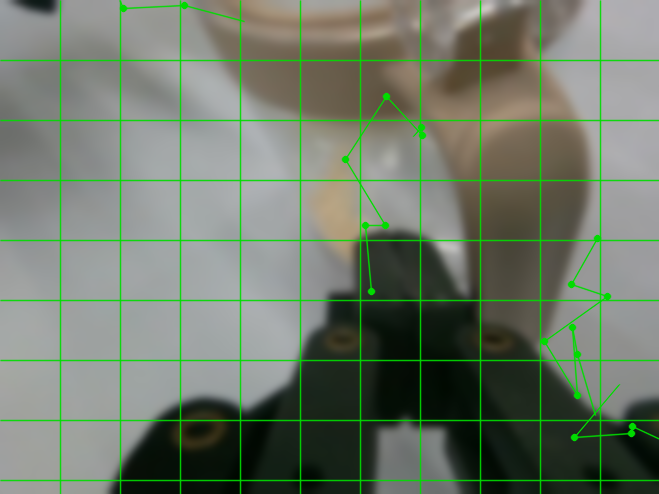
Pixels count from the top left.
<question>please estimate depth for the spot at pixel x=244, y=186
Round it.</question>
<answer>Around 7 in</answer>
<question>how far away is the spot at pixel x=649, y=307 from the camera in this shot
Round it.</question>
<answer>Around 5 in</answer>
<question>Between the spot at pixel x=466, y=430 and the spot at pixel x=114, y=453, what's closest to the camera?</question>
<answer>The spot at pixel x=466, y=430</answer>
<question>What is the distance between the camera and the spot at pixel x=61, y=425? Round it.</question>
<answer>Around 6 in</answer>
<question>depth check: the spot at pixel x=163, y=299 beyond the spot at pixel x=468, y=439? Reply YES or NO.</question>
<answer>YES</answer>
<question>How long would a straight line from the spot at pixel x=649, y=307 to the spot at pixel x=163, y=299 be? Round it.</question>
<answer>Around 6 in</answer>
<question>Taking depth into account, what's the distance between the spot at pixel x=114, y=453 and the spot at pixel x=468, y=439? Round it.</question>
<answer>Around 5 in</answer>
